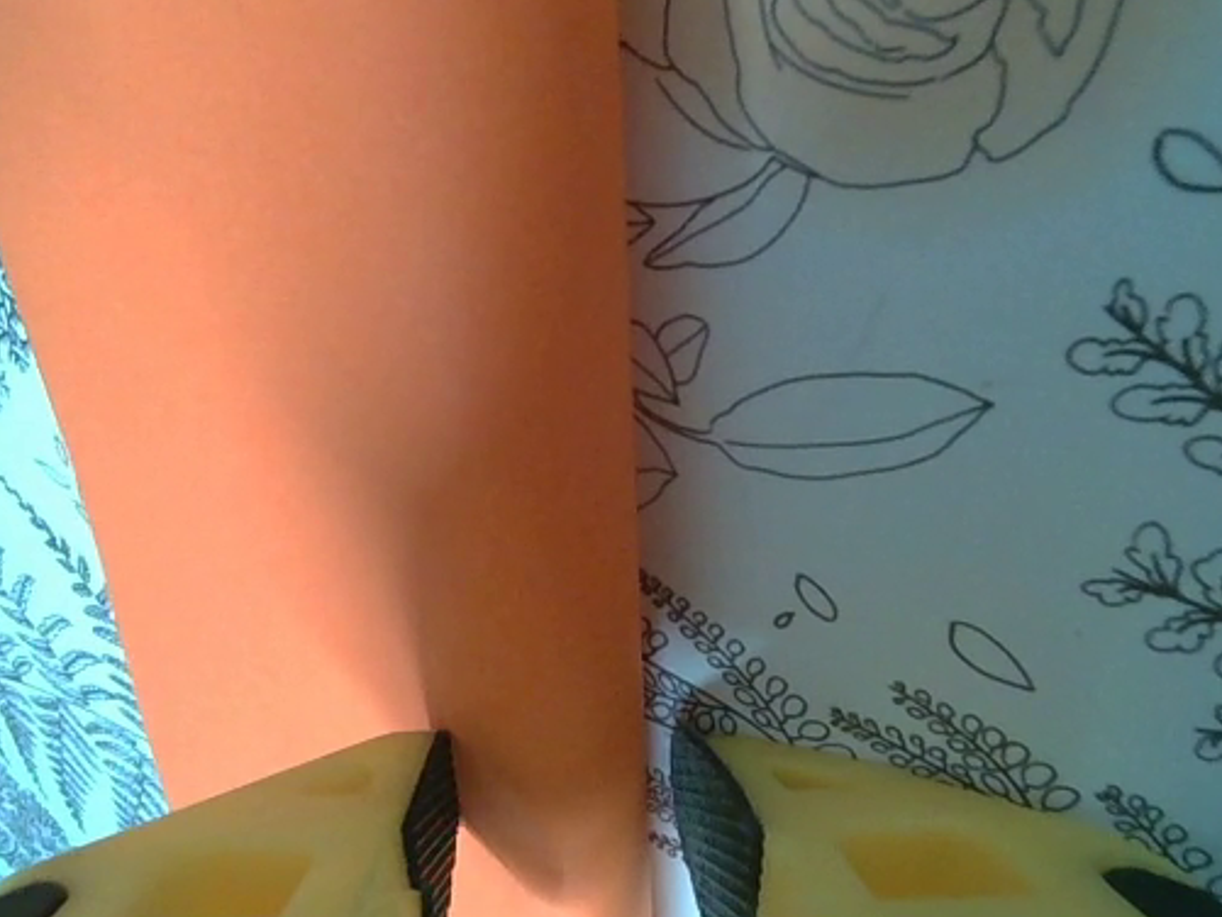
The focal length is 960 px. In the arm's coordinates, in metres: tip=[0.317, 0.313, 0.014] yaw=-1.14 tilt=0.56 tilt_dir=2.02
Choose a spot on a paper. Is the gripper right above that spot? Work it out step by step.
Paper: at (320, 310)
Where the gripper would land: (582, 769)
Offset right in the image: about -0.024 m
Offset up in the image: about 0.044 m
Image right, in the arm's axes = (cos(yaw), sin(yaw)) = (cos(-1.14), sin(-1.14)) = (0.418, -0.909)
Image up, in the arm's axes = (-sin(yaw), cos(yaw)) = (0.909, 0.418)
Move = offset right * image right + offset up * image up = -0.024 * (0.418, -0.909) + 0.044 * (0.909, 0.418) = (0.030, 0.040) m
New position = tip + move = (0.317, 0.313) + (0.030, 0.040) = (0.347, 0.353) m
Length of the move = sqrt(0.030^2 + 0.040^2) = 0.050 m
Lined up (within 0.02 m)? 0.050 >= 0.02, so no
